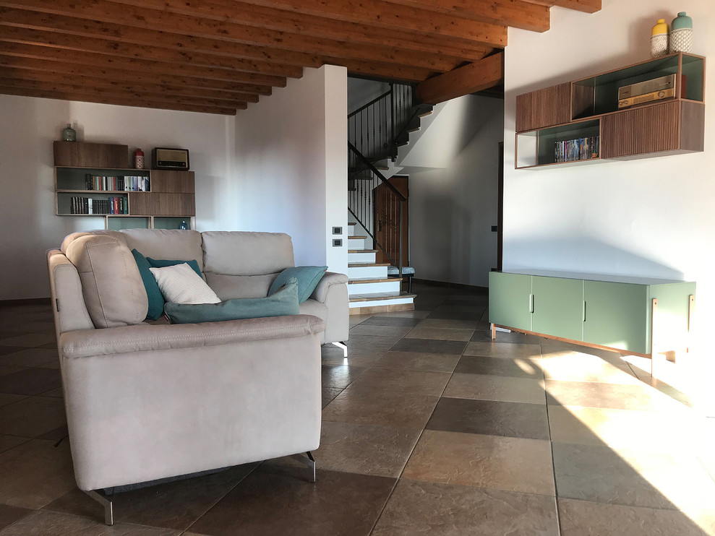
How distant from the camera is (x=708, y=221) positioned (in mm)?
3969

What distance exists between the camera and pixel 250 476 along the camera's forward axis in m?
2.32

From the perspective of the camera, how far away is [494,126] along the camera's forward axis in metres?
8.22

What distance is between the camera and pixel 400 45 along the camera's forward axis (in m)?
5.50

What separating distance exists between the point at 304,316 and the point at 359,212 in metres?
7.42

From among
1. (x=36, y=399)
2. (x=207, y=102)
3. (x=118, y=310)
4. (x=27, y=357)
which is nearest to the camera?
(x=118, y=310)

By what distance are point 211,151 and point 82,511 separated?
740 centimetres

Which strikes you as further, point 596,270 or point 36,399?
point 596,270

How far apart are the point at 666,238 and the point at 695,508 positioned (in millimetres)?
2694

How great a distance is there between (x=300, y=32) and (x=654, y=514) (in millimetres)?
4516

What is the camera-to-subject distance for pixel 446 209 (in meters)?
9.30

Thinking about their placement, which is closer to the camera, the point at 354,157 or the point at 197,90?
the point at 197,90

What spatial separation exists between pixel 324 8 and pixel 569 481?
13.0 feet

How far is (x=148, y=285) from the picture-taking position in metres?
3.36

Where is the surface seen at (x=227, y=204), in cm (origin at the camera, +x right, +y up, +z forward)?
(-207, 101, 894)

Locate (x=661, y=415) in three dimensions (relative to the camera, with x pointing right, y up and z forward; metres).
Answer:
(1.66, -0.81, 3.06)

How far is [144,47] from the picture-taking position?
5666 mm

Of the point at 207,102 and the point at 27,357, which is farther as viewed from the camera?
the point at 207,102

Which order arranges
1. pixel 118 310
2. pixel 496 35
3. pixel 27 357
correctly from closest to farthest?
pixel 118 310, pixel 27 357, pixel 496 35

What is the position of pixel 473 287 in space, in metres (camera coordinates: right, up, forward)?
(1.82, -0.30, 8.80)

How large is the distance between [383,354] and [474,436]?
5.96 ft

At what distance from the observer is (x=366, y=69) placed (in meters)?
6.29

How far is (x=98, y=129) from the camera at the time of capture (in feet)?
26.3
